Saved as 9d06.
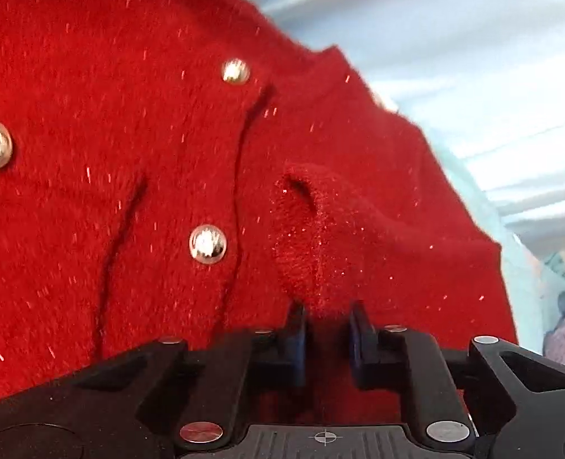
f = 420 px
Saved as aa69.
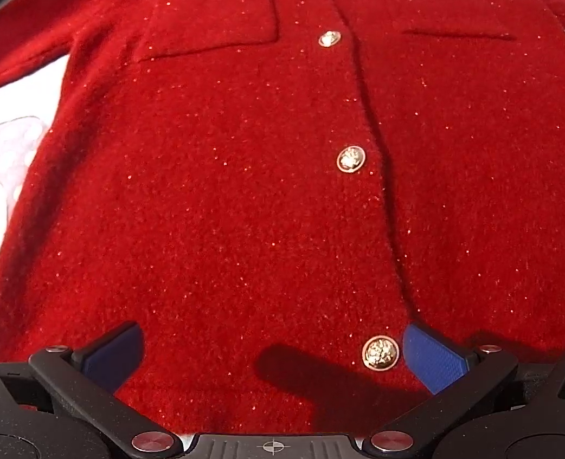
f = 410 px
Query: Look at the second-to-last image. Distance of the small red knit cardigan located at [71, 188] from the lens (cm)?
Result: 15.2 cm
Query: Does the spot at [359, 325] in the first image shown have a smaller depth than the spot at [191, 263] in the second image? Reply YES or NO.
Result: YES
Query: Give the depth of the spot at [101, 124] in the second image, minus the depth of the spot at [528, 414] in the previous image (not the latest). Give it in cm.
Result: 20.7 cm
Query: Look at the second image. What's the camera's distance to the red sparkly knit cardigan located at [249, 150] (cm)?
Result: 24.7 cm
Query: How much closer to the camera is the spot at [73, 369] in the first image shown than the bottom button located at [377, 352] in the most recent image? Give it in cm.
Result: 5.3 cm
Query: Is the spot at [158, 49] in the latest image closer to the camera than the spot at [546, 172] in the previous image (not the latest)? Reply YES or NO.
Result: YES
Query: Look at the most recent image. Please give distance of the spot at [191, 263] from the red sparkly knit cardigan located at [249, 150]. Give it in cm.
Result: 7.9 cm
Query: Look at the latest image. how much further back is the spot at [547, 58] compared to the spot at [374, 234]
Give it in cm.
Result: 6.2 cm
